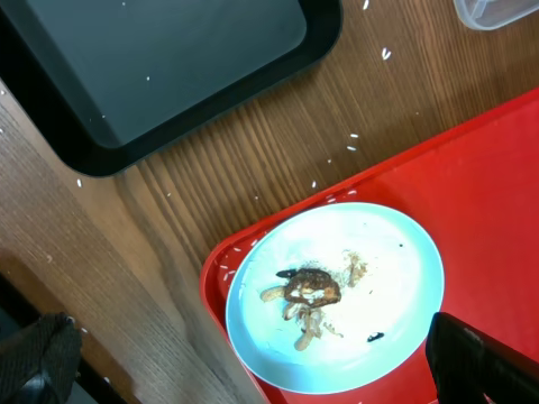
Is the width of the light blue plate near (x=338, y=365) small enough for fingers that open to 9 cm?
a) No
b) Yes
a) No
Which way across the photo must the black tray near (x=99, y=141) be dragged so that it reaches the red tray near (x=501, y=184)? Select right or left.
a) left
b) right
b) right
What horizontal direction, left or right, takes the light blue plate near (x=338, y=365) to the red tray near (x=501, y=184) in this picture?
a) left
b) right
b) right
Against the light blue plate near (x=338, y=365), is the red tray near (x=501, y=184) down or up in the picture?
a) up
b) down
a) up
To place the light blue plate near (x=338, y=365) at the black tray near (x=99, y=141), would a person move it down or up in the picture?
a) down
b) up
b) up
